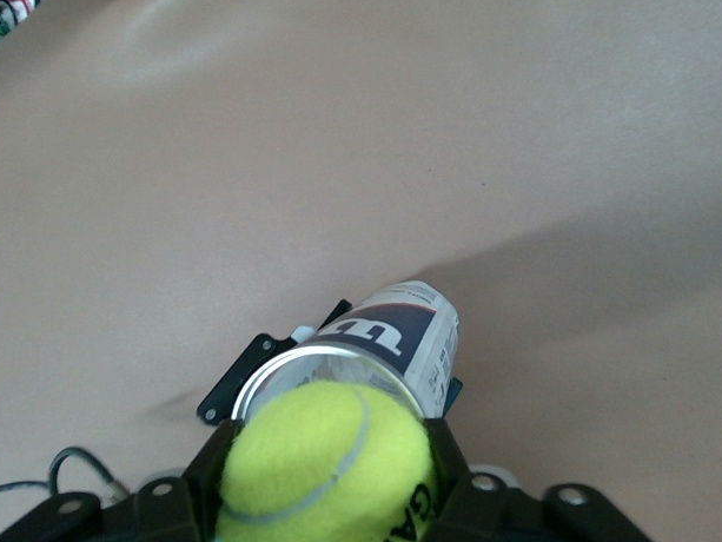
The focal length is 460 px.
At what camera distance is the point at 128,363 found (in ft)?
1.433

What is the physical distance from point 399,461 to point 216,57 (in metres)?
0.366

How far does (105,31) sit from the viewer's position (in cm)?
39.2

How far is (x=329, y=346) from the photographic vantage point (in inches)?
6.18

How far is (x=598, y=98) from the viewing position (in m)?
0.309

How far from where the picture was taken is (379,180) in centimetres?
35.4

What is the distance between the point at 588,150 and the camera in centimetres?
31.5

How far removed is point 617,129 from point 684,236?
0.086 meters

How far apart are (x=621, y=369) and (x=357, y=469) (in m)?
0.289

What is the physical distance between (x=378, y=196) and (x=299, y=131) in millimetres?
83

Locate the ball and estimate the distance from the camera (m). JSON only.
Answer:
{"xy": [328, 474], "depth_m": 0.112}

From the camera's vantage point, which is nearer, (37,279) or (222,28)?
(222,28)

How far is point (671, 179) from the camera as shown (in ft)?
0.997

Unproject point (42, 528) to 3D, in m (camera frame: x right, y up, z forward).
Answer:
(-0.067, -0.055, 0.096)

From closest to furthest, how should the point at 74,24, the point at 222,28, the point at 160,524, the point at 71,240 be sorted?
the point at 160,524 < the point at 222,28 < the point at 74,24 < the point at 71,240

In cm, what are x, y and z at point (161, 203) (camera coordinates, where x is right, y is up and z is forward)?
(-17.6, 6.0, 40.3)

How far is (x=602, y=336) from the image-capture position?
329mm

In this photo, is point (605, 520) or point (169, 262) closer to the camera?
point (605, 520)
